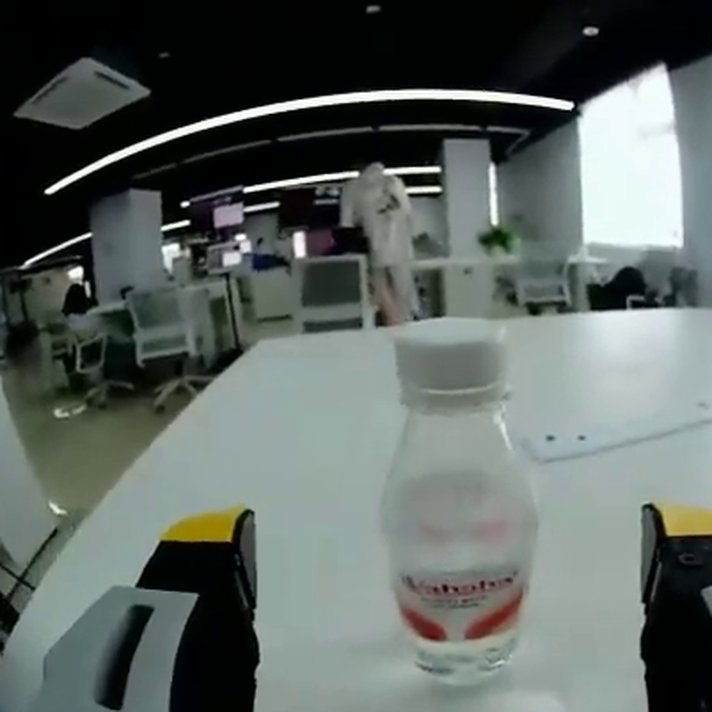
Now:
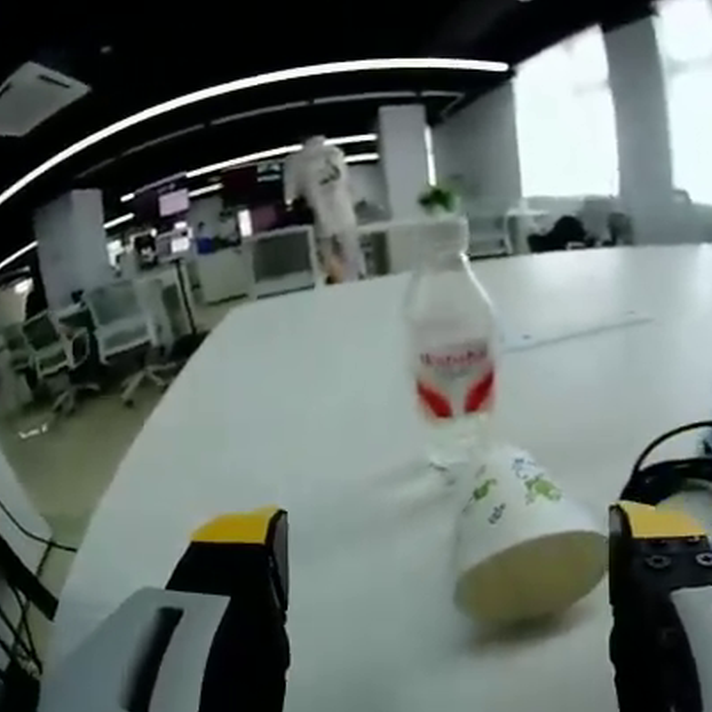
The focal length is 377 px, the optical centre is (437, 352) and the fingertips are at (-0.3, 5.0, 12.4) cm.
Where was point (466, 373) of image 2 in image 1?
[472, 604]
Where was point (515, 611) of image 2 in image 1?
out of view
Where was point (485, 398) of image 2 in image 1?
[501, 622]
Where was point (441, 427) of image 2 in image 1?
[431, 643]
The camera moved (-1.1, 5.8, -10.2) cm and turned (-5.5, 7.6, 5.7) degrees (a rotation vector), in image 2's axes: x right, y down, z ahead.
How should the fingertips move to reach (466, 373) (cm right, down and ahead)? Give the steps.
Same point in image 1: (472, 604)
Lens distortion: too large to triangulate
Estimated depth: about 21.3 cm
Right of the camera = (x - centre x) * depth / focal length = (466 - 437) * 21.3 / 377 = 1.6 cm
Down from the camera = (y - centre y) * depth / focal length = (373 - 352) * 21.3 / 377 = 1.2 cm
From the fingertips = (right, down, depth) - fingertips = (1.6, 1.2, 21.3) - (-0.3, 5.0, 12.4) = (1.9, -3.8, 8.9) cm
Would closing now pinch that exact spot? no
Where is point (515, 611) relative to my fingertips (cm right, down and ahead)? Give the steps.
Same point in image 1: out of view, so can't triangulate
Estimated depth: about 14.1 cm
Right of the camera: about 3.6 cm
Down from the camera: about 11.9 cm
From the fingertips = (right, down, depth) - fingertips = (3.6, 11.9, 14.1) - (-0.3, 5.0, 12.4) = (3.9, 6.9, 1.7) cm
Would closing now pinch that exact spot? no
